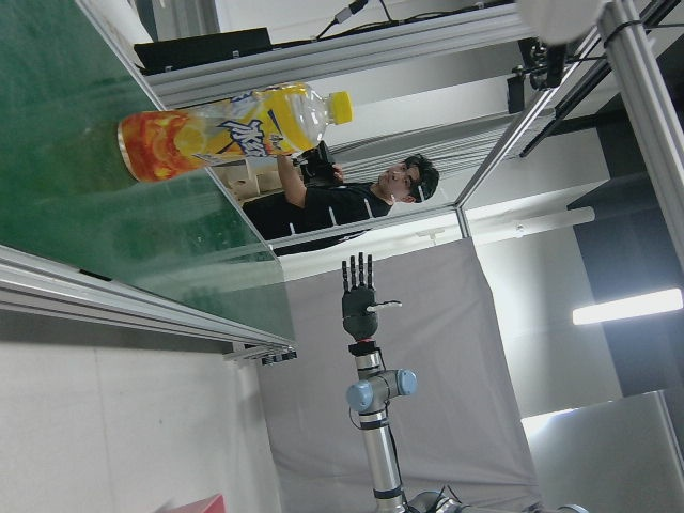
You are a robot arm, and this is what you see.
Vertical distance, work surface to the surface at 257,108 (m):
0.137
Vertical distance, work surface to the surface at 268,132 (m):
0.142
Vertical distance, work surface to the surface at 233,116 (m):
0.113
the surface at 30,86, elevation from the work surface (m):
0.000
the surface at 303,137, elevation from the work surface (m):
0.173
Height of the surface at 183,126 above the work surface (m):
0.063
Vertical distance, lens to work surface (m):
0.178
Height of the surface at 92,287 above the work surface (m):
0.000
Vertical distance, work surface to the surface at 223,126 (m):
0.101
